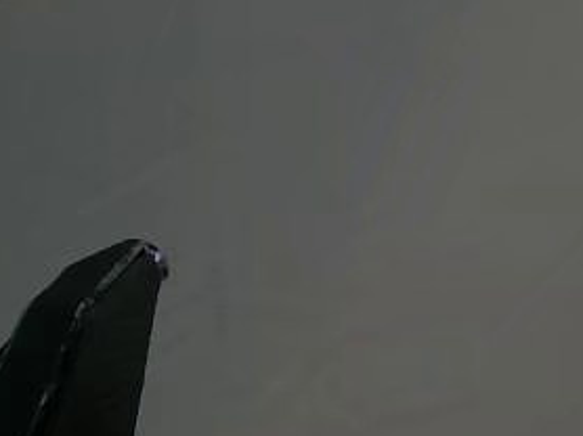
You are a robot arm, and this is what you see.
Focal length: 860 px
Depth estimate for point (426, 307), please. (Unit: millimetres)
~442 millimetres

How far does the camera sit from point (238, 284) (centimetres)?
~48.4 centimetres

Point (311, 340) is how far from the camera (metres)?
~0.451 metres

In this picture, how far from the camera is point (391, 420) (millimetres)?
~415 millimetres

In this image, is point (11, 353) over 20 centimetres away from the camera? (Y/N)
N

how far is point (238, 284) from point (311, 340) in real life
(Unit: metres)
~0.059 metres

